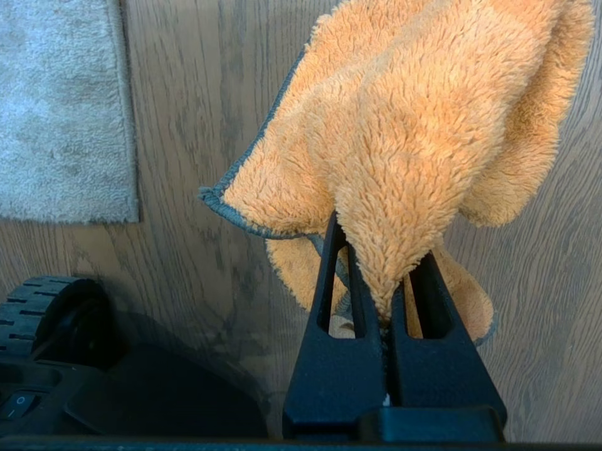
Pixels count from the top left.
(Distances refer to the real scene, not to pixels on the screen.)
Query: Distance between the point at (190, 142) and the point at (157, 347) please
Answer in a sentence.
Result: My estimate is 26.6cm.
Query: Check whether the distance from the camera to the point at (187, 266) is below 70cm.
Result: Yes.
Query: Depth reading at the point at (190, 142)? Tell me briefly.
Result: Maybe 44.7cm.
